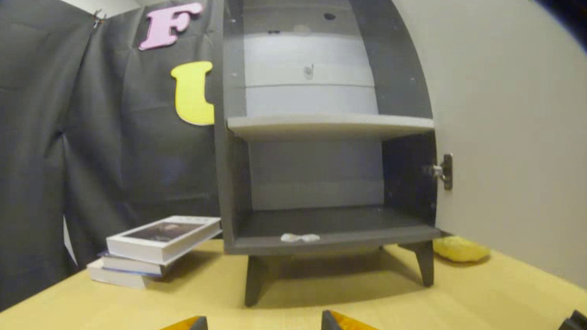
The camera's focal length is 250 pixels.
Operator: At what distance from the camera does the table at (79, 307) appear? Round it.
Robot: 0.27 metres
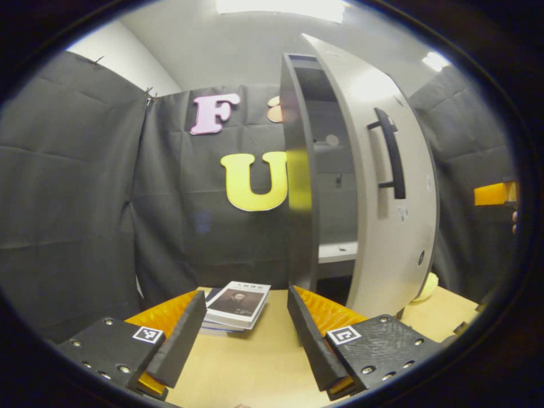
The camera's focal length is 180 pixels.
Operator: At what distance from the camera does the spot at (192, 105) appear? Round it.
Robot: 0.90 metres
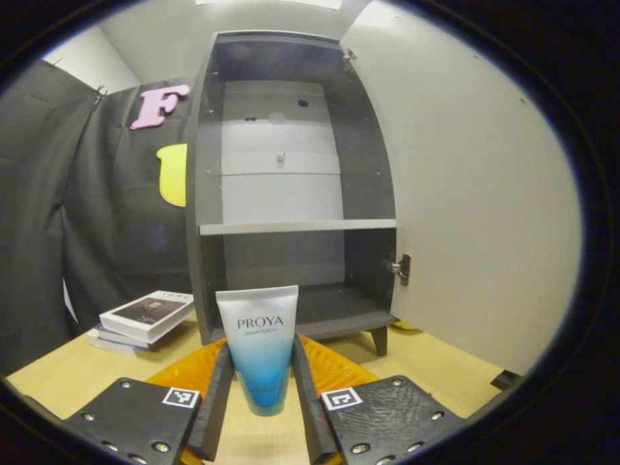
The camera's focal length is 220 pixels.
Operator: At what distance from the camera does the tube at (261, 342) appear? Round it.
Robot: 0.11 metres
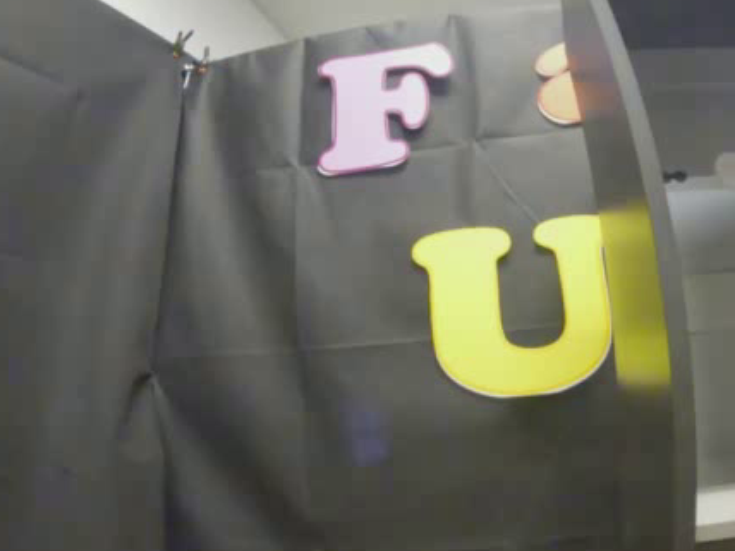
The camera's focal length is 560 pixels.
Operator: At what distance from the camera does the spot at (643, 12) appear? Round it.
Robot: 0.56 metres
